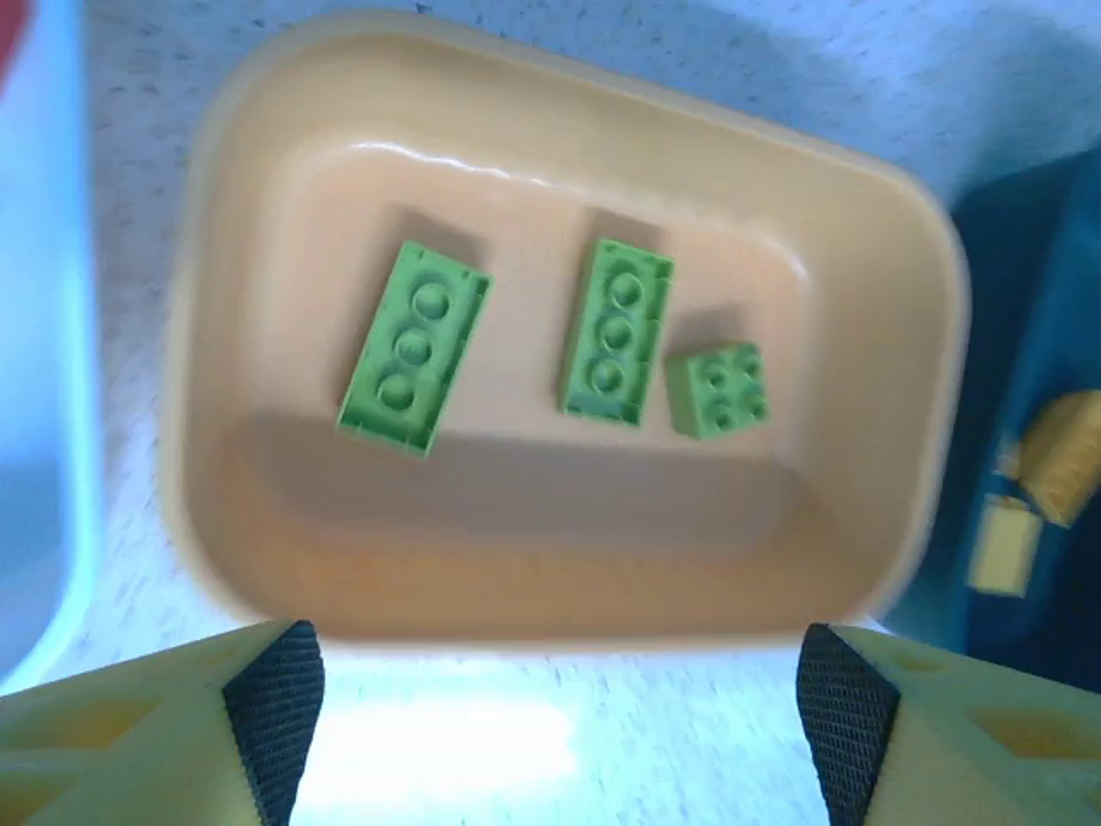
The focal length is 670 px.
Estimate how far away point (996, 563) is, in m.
0.301
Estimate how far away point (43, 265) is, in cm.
19.1
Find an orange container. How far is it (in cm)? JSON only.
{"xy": [375, 129], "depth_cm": 21.0}
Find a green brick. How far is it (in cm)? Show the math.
Location: (430, 308)
Edge pixels: (381, 439), (448, 259)
Size in the image = sqrt((448 - 381)^2 + (439 - 259)^2) = 192 px
Real size ≈ 6.3 cm
Depth = focal length * real size / size in the image = 670 * 6.3 / 192 = 22.0 cm
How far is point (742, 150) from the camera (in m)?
0.206
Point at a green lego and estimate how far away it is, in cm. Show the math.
Location: (716, 386)
Edge pixels: (669, 400), (762, 384)
Size in the image = sqrt((762 - 669)^2 + (400 - 384)^2) = 94 px
Real size ≈ 3.6 cm
Depth = focal length * real size / size in the image = 670 * 3.6 / 94 = 25.7 cm
